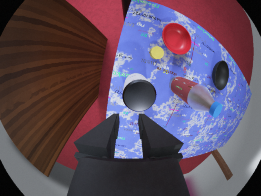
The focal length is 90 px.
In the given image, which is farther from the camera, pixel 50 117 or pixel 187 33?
pixel 50 117

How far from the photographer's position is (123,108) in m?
0.32

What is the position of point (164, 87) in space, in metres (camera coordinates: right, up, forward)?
(0.116, 0.036, 0.292)

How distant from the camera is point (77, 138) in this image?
63.23 inches

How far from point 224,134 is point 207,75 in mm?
790

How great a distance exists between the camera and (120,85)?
288mm

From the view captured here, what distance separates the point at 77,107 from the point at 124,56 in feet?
1.92

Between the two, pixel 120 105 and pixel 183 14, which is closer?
pixel 120 105

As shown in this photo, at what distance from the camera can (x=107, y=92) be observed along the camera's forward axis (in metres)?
1.22

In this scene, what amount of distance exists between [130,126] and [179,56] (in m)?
0.32

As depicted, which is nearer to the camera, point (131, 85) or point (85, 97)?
point (131, 85)

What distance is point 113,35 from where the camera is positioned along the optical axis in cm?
92.3

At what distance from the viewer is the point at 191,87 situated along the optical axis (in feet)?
0.58

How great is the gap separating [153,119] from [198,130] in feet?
1.07

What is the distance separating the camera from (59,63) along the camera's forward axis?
307mm

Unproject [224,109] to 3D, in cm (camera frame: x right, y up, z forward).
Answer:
(62.1, -7.4, 34.9)

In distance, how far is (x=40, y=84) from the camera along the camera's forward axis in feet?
0.71
